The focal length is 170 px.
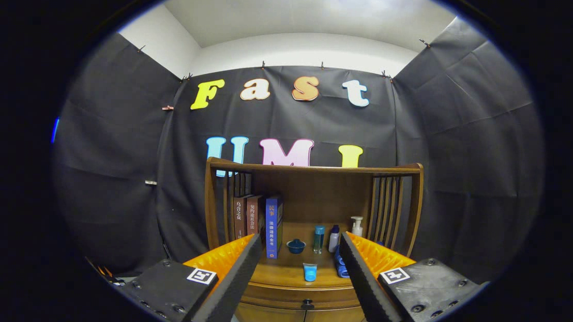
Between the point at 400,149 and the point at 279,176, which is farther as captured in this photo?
the point at 400,149

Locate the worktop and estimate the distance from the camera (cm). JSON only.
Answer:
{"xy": [282, 275], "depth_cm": 40.6}

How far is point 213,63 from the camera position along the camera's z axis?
1438 millimetres

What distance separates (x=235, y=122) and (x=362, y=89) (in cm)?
108.6

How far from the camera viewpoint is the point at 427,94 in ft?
2.56

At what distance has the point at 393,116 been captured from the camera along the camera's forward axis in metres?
1.14

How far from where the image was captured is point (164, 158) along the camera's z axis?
109.6 cm

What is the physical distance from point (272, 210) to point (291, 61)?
61.20 inches

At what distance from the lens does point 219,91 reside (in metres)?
1.27

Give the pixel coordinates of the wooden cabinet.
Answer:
(302, 321)

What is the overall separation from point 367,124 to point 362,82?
1.694 ft

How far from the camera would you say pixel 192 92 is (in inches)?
50.27

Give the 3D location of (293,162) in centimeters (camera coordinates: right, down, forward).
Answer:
(4.4, 0.7, 108.2)

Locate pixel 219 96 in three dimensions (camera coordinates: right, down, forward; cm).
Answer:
(-57.0, -61.8, 125.3)

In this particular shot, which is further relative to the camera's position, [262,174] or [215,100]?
[215,100]

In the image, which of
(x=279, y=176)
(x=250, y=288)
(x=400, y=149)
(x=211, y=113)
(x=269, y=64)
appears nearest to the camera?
(x=250, y=288)

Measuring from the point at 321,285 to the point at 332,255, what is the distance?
0.23 meters

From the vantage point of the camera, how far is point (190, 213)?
1069mm

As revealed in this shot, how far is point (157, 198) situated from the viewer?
3.334 feet
